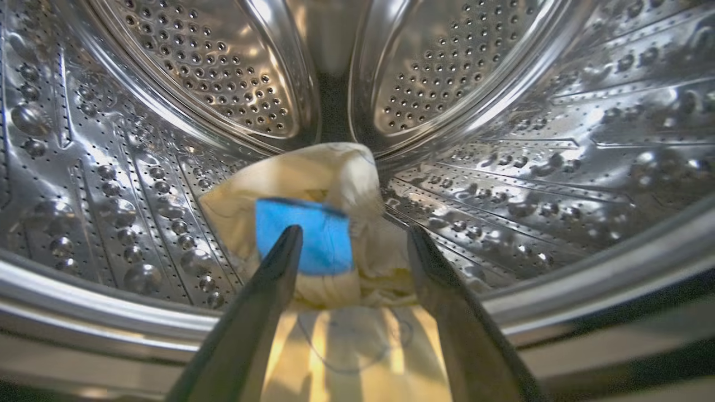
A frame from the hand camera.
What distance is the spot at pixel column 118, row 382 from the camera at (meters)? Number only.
0.099

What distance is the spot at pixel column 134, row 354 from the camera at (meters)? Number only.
0.107

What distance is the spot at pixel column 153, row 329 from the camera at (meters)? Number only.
0.115

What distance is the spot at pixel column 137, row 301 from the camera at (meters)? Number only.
0.116

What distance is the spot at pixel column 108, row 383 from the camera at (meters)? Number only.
0.097

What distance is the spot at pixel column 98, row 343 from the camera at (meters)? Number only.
0.105

